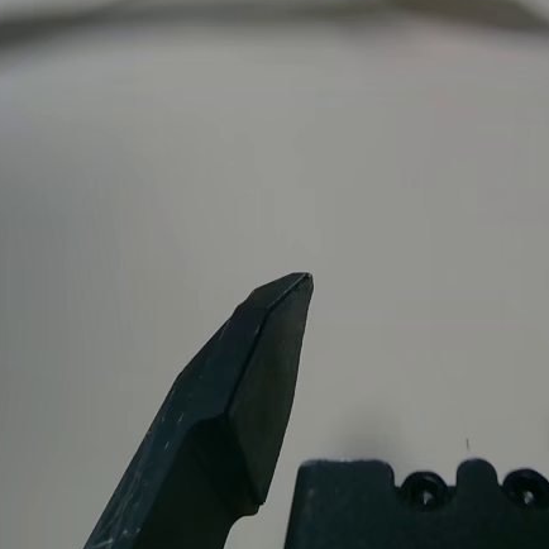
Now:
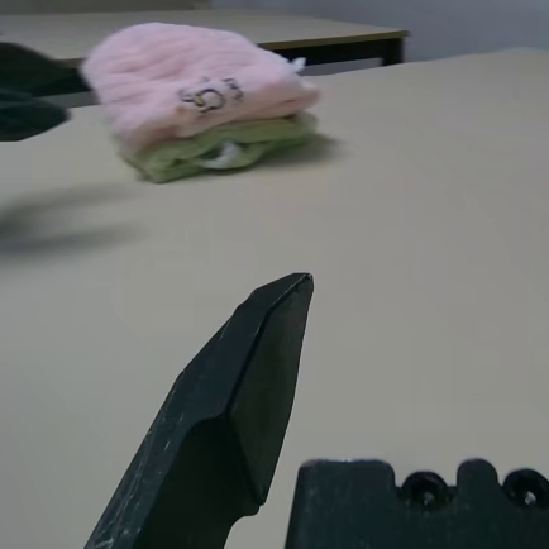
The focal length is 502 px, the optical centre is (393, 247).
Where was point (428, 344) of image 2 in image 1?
[480, 173]
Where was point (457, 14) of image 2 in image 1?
out of view
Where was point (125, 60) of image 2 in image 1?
out of view
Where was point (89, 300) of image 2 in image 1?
[221, 79]
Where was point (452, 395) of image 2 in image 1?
[485, 212]
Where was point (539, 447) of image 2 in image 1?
[539, 263]
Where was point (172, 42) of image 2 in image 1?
out of view
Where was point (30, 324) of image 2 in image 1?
[178, 88]
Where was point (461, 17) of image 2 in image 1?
out of view
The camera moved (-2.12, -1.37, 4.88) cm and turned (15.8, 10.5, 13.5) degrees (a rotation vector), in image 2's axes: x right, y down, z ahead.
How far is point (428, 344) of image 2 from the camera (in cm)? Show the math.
Match in image 1: (480, 173)
Lens distortion: small
Without the rotation = (480, 173) rotated by (-15.8, -10.5, -13.5) degrees = (384, 304)
Shift in x = 384 − 428 = -44 px
Pixels from centre = 384 − 393 = -9 px
Depth = (focal length × move right − pixels from centre × move ahead) / shift = (502 × (-2.12) − (-9) × 4.88) / (-44) = (-1064.24 − (-43.92)) / (-44) = -1020.32 / (-44) = 23.2 cm
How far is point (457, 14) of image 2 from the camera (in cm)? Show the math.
Match in image 1: out of view, so can't triangulate
Estimated depth ≈ 133.9 cm
